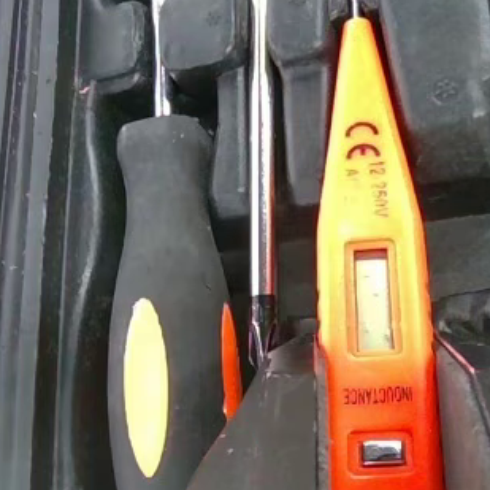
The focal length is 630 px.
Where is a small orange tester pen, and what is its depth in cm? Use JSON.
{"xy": [376, 335], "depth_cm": 9.2}
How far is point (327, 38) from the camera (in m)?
0.118
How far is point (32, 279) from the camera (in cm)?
11.4
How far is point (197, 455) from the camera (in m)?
0.106
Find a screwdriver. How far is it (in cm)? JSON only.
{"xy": [172, 363], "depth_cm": 10.7}
